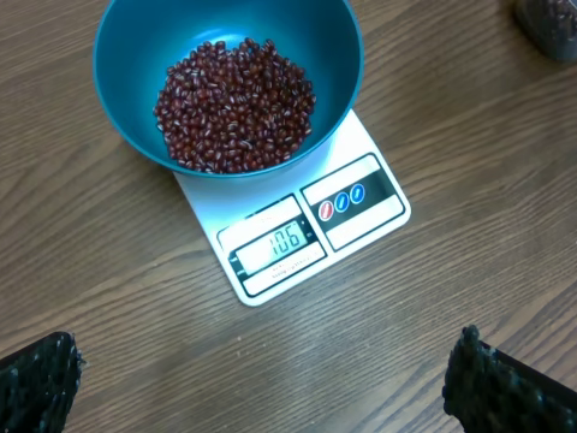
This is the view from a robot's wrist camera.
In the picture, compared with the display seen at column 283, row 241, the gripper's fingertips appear lower.
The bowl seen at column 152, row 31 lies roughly 26.5 cm from the fingertips.
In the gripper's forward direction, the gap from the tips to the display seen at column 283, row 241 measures 19.0 cm.
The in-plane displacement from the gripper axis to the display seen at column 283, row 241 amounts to 1.1 cm to the right and 7.6 cm down.
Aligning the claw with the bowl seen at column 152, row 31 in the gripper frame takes 8.5 cm to the left and 6.9 cm up.
